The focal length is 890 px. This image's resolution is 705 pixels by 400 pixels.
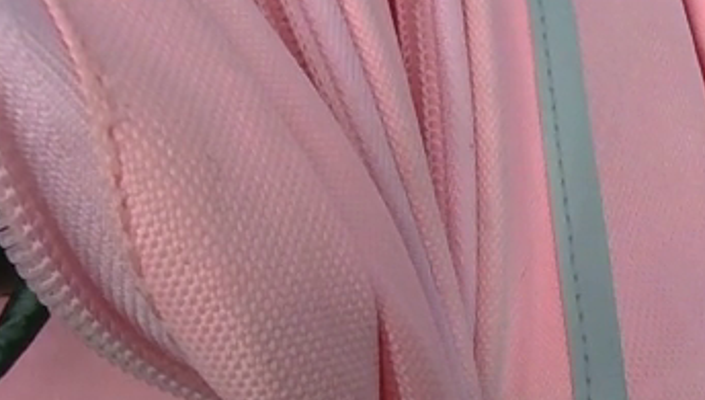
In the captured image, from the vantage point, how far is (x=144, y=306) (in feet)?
0.302

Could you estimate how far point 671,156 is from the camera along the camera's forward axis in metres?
0.243

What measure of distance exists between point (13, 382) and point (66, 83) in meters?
0.236

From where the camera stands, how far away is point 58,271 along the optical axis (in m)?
0.093

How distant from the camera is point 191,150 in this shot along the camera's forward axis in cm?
9.4

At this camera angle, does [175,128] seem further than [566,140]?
No

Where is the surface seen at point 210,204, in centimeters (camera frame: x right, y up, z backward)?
(-1.4, -0.1, -9.2)

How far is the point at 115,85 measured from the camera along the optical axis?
0.094 m

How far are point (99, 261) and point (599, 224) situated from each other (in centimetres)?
15.4

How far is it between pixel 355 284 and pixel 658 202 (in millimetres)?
160

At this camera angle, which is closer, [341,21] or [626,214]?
[341,21]

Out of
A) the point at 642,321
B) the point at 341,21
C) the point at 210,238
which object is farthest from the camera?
the point at 642,321

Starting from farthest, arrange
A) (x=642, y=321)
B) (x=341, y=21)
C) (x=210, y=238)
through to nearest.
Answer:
(x=642, y=321), (x=341, y=21), (x=210, y=238)

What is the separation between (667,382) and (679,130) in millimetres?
77

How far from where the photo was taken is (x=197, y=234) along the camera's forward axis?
0.090m

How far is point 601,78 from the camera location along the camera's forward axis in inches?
9.36

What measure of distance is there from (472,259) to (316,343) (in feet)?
0.152

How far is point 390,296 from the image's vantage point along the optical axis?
100 millimetres

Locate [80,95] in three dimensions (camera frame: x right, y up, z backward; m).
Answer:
(-0.026, 0.010, -0.093)

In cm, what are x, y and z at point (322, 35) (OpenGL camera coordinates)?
(-0.3, 2.1, -12.1)

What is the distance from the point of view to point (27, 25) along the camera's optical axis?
96 mm

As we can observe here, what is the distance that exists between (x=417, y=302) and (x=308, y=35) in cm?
3.9

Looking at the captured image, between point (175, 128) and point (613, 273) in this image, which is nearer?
point (175, 128)
